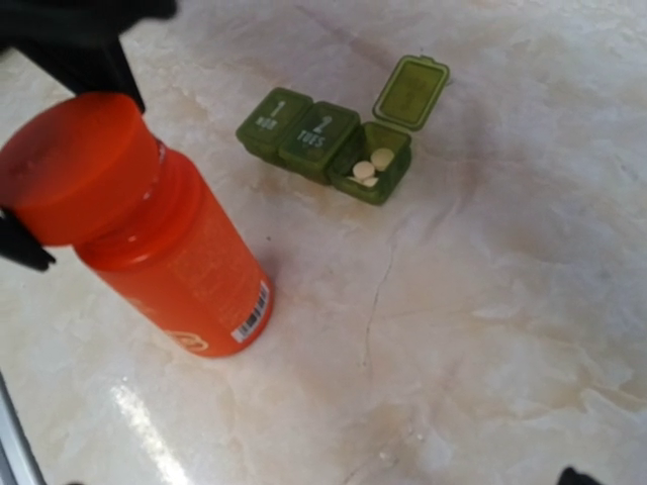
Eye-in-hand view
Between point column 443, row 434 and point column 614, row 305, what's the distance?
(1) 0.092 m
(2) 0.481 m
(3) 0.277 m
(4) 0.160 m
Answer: (1)
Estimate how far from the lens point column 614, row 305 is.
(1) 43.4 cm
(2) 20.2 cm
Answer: (2)
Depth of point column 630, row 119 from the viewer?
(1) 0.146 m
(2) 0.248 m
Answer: (2)
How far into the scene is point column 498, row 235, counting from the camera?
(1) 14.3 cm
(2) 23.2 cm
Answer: (2)
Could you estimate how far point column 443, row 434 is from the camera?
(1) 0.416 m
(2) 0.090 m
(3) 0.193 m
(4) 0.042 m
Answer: (3)
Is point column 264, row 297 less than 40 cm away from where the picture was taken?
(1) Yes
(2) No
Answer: (1)
